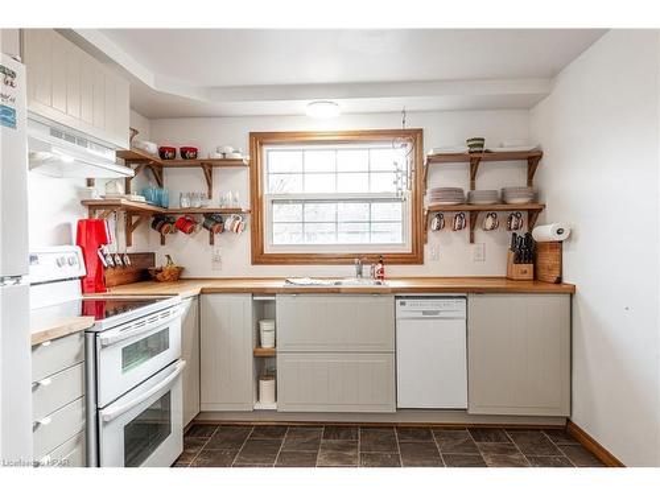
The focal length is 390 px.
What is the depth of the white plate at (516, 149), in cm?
287.3
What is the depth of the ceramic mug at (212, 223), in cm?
315.4
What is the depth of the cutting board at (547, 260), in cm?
272.3
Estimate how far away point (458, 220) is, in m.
3.059
